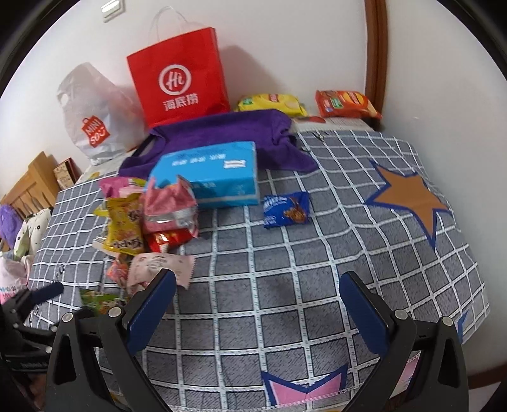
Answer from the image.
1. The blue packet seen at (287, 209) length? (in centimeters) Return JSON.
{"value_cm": 6.0}
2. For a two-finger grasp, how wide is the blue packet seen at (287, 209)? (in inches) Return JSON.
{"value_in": 1.5}
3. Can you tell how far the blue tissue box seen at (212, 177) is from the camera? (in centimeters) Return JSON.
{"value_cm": 22.9}
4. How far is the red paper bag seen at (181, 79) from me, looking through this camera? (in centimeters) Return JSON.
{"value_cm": 36.4}
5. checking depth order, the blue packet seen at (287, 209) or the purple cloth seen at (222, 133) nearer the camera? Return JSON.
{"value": "blue packet"}
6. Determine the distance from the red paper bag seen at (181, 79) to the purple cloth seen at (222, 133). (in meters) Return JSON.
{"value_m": 0.184}
